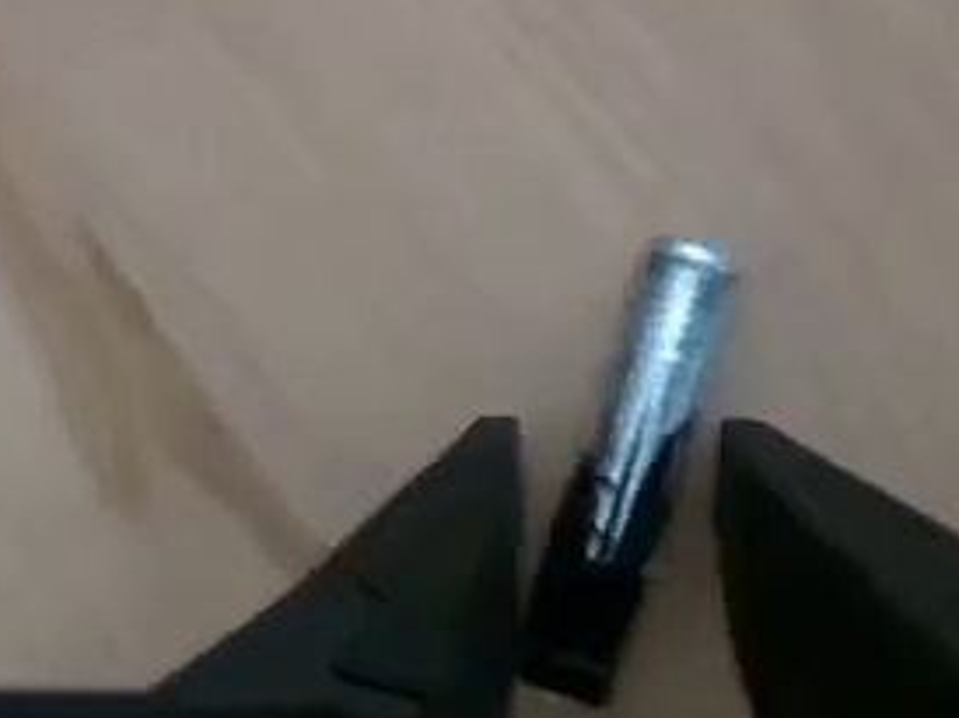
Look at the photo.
- the small battery max extent: 4.5cm
- the small battery distance to camera: 10.7cm
